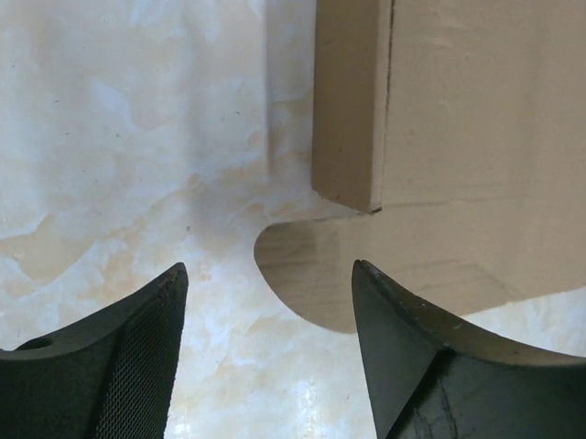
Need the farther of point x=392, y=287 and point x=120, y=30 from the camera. Between point x=392, y=287 and point x=120, y=30, the more distant from the lens is point x=120, y=30.
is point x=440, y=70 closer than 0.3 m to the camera Yes.
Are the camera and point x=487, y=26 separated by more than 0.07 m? Yes.
